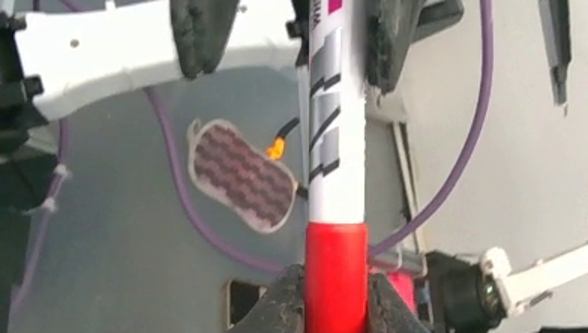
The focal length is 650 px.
> The spot at pixel (518, 78) is how far from the camera?
2.32 m
> From the camera's point of view, is the spot at pixel (294, 23) or the spot at pixel (405, 185) farther away?
the spot at pixel (405, 185)
> Please tell me the depth of the spot at pixel (528, 66) as seen from the camera.
2.30 m
> distance from camera to the spot at pixel (509, 233)?
2.18 m
> Is it the spot at pixel (12, 233) or the spot at pixel (437, 101) that's closer to the camera?
the spot at pixel (12, 233)
